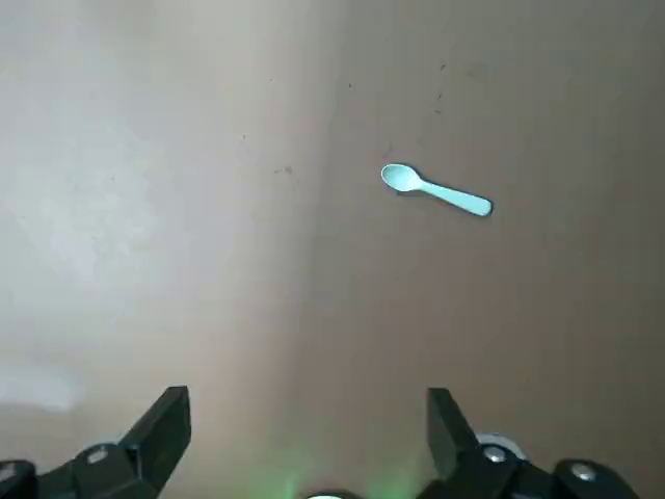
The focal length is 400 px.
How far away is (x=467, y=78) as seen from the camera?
1.686 feet

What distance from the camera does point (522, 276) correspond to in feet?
1.857

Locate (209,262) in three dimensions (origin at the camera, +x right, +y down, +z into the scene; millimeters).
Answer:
(-179, 16, 580)

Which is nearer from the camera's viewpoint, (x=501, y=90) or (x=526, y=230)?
(x=501, y=90)

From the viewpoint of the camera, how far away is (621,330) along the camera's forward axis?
1.891 feet

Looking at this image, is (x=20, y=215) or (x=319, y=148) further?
(x=20, y=215)

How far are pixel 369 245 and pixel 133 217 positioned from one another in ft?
1.106

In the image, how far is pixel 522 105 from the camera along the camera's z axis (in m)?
0.518

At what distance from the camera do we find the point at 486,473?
0.089 meters

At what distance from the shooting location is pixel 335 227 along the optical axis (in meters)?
0.563

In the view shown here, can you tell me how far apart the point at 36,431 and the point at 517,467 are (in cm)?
80.8

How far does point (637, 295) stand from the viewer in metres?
0.564

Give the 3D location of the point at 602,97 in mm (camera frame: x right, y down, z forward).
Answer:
(344, -197, 511)

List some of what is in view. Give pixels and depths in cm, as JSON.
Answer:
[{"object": "spoon", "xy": [436, 191], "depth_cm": 54.3}]

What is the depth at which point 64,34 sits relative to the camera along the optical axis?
1.706ft

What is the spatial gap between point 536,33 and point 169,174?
1.677 feet

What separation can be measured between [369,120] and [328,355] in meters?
0.342
